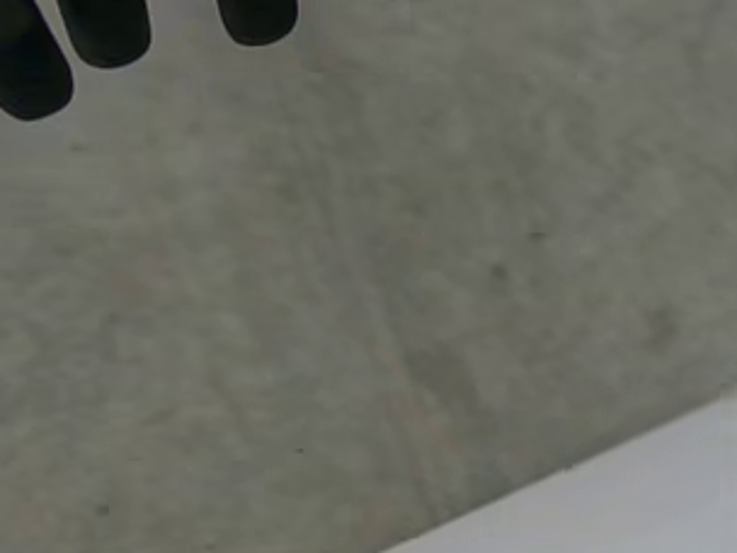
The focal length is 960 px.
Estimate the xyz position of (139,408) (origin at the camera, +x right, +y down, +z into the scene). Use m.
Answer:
(-0.146, 0.086, 0.613)

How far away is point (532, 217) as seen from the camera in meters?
0.687

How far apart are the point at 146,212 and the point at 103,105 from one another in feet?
0.235

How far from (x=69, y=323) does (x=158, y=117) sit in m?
0.144

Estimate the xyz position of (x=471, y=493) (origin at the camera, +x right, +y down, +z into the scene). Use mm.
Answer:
(73, 154, 663)

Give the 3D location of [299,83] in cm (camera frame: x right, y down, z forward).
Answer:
(-4.5, -12.8, 65.1)

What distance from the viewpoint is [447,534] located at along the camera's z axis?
62.2 centimetres

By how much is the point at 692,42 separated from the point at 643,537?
0.405m

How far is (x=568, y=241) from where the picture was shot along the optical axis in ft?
2.273

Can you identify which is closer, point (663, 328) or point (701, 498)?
point (701, 498)

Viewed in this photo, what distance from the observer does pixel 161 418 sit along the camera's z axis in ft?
2.019

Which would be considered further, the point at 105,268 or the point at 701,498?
the point at 105,268

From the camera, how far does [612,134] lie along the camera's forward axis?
0.706m

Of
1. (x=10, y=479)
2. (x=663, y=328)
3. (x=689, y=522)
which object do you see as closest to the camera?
(x=689, y=522)

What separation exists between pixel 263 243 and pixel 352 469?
0.164m

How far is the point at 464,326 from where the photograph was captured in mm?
670

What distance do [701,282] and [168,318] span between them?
0.396m

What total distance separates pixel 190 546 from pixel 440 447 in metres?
0.181

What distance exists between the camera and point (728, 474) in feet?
1.784

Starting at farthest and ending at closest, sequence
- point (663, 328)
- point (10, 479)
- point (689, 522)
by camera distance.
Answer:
1. point (663, 328)
2. point (10, 479)
3. point (689, 522)

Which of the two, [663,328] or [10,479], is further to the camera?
[663,328]

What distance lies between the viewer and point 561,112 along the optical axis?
0.697m

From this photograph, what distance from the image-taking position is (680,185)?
718 millimetres
